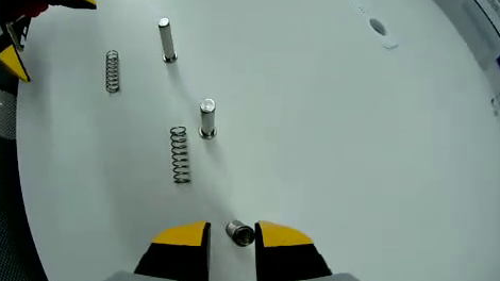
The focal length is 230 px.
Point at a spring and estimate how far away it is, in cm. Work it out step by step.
Location: (178, 133)
Opposite edges: (178, 126), (182, 183)
Apparent size = √((182 - 178)² + (183 - 126)²) = 57 px
True size ≈ 5.5 cm
Distance from the camera = focal length · true size / apparent size = 230 · 5.5 / 57 = 22.2 cm
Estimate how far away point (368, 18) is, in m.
0.335
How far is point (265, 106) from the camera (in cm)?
23.7
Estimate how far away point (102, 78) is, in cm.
23.2
